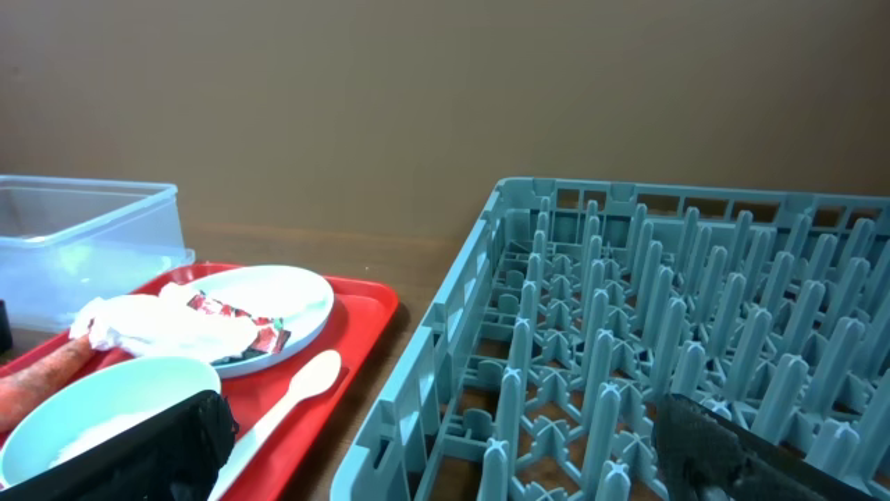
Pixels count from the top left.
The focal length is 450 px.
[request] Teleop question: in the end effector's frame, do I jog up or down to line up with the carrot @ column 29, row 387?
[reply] To aim directly at the carrot @ column 29, row 387, the end effector must shift, in its own frame, down.
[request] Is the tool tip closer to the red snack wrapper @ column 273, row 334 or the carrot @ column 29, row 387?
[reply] The red snack wrapper sits closer.
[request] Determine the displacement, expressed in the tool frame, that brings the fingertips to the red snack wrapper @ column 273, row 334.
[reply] Shift 0.150 m left, 0.163 m down and 0.258 m forward.
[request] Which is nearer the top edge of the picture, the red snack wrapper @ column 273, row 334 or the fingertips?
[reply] The red snack wrapper @ column 273, row 334 is closer to the top edge than the fingertips.
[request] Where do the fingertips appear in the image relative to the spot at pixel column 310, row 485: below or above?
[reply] In the image, the fingertips are above the spot at pixel column 310, row 485.
